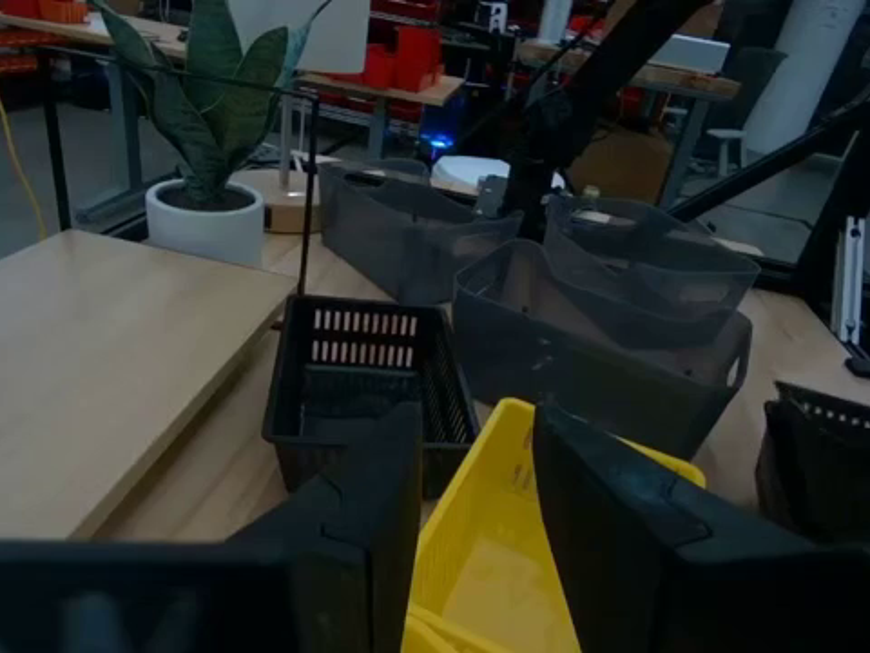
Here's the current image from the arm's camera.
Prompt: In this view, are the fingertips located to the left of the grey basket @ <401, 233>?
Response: Nope.

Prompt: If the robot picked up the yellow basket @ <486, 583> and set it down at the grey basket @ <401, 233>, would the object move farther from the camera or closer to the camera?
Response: farther

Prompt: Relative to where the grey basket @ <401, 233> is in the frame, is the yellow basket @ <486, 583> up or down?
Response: down

